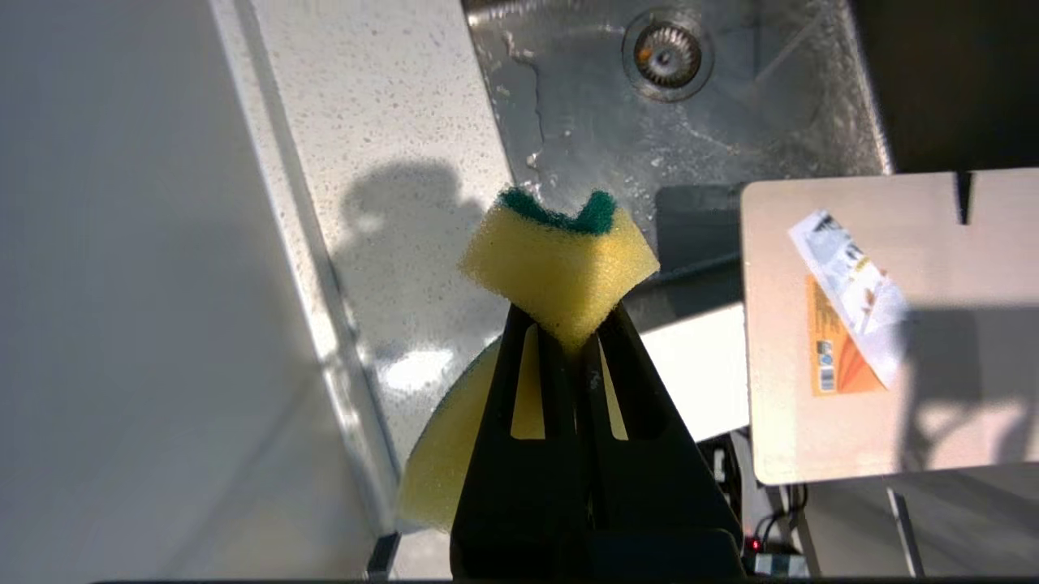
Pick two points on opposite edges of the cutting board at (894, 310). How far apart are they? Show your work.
Real size ≈ 24.6 cm
Opposite edges: (888, 177), (903, 471)
Size in pixels = √((903 − 888)² + (471 − 177)²) = 294 px
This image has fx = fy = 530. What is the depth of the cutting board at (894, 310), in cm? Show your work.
Depth = focal length × real size ÷ size in pixels = 530 × 24.6 ÷ 294 = 44.3 cm
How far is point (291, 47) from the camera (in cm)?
39.0
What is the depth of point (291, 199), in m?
0.369
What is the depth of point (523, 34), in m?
0.633
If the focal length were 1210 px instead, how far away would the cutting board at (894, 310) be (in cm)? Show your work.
Depth = focal length × real size ÷ size in pixels = 1210 × 24.6 ÷ 294 = 101.2 cm
